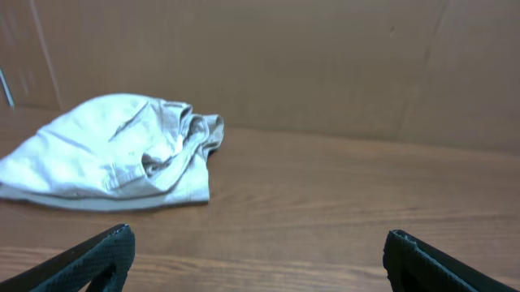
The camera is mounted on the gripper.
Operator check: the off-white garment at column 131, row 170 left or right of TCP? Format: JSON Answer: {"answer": "left"}
